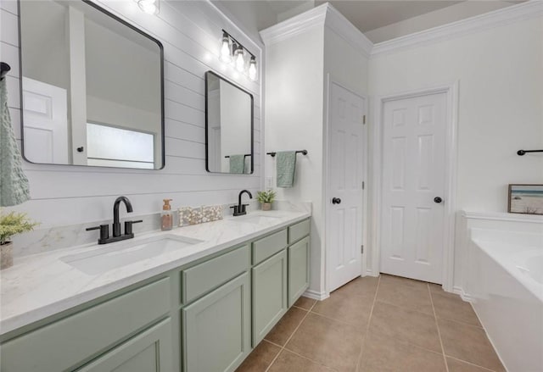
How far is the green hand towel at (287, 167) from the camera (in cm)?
233.9
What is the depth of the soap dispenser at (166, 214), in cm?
150.1
